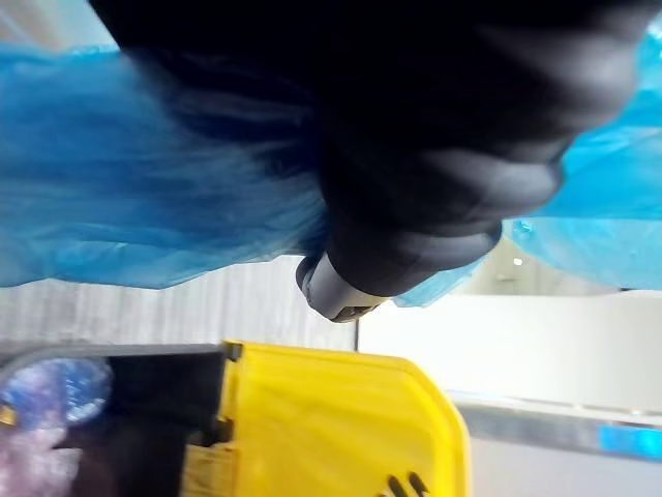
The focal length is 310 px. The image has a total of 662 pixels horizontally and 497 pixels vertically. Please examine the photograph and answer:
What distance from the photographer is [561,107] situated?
0.175 feet

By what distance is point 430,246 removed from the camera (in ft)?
0.26

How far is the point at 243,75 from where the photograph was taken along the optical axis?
7.2 centimetres

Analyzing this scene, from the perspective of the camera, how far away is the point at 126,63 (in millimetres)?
76

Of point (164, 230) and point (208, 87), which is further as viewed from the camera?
point (164, 230)

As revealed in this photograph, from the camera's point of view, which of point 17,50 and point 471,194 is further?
point 17,50

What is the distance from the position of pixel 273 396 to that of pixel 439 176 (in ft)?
1.38

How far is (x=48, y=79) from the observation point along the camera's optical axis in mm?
89

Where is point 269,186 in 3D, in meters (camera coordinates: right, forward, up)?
(-0.023, 0.102, 0.024)

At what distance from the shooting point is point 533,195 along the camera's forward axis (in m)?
0.07

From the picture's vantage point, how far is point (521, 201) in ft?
0.23

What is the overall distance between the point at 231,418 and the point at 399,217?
453 millimetres

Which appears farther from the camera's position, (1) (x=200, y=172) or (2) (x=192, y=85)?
(1) (x=200, y=172)

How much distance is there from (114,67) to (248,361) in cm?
41.4

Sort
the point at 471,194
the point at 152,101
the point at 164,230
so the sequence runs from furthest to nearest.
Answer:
the point at 164,230 → the point at 152,101 → the point at 471,194

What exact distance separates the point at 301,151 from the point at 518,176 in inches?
2.23

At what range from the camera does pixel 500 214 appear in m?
0.07

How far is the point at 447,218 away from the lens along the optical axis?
68mm

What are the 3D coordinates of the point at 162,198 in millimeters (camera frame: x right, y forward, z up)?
(-61, 109, 21)

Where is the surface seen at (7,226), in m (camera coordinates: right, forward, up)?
(-0.133, 0.123, 0.013)

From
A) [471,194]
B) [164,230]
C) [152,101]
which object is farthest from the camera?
[164,230]

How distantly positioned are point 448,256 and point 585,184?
4.5 centimetres

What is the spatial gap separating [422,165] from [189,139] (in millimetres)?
69
